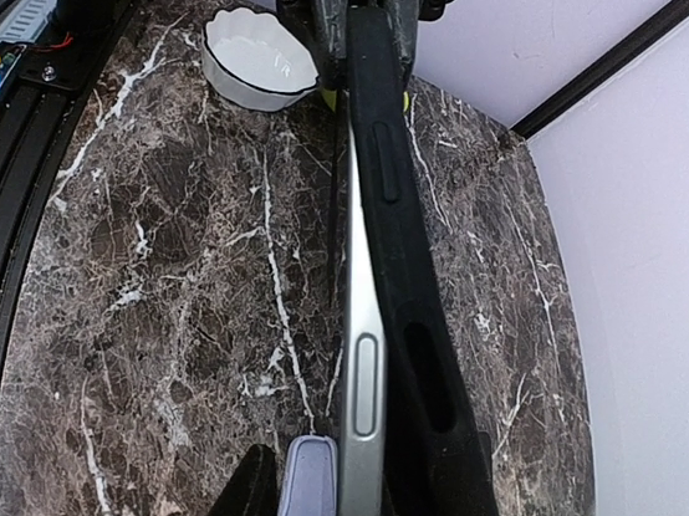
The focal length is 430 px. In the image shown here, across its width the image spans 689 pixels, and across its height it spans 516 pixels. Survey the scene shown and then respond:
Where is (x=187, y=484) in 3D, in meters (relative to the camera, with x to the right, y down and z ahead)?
(-0.107, 0.159, 0.254)

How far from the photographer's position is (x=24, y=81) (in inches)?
11.12

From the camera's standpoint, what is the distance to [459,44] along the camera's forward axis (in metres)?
0.64

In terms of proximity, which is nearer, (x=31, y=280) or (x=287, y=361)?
(x=31, y=280)

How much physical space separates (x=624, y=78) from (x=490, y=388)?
60.4 cm

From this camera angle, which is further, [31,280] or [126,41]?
[126,41]

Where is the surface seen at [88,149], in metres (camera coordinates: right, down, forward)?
(-0.213, -0.090, 0.304)

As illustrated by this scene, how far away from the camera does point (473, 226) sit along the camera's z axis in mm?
544

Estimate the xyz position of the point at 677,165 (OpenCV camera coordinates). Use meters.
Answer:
(0.525, -0.137, 0.518)

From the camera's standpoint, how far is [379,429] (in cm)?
7.0

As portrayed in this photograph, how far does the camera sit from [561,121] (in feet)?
2.40

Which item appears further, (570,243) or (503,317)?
(570,243)

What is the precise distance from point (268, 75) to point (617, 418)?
0.68 meters

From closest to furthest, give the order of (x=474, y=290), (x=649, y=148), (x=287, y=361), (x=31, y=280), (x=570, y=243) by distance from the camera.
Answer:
(x=31, y=280) < (x=287, y=361) < (x=474, y=290) < (x=649, y=148) < (x=570, y=243)

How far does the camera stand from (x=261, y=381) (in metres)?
0.32

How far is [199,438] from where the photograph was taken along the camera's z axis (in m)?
0.27

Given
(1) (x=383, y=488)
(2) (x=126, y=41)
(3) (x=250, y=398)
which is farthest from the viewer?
(2) (x=126, y=41)

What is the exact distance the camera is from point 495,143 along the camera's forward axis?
0.69 m

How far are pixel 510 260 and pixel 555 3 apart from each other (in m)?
0.43

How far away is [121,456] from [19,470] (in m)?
0.07

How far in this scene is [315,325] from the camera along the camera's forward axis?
0.36m

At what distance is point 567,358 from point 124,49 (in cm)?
69.1

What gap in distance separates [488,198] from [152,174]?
0.46 m
